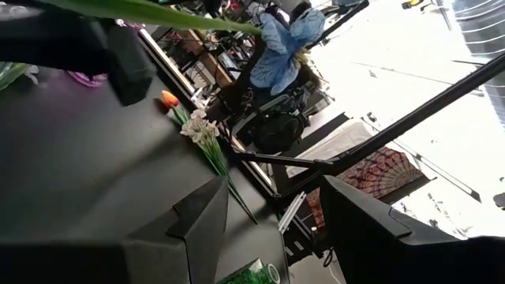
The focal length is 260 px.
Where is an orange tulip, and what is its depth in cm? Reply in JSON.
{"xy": [170, 102], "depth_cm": 58.5}
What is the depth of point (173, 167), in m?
0.46
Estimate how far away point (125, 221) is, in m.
0.30
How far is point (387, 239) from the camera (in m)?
0.06
